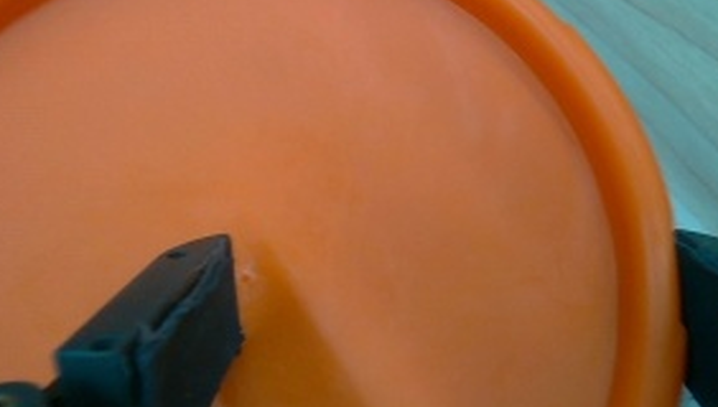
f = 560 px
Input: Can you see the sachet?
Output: No.
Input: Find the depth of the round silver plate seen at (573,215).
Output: I can't answer that: there isn't a round silver plate in the photo.
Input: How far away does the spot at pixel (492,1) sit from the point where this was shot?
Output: I'd estimate 0.108 metres.
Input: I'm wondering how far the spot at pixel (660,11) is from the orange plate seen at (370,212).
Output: Around 0.086 metres.
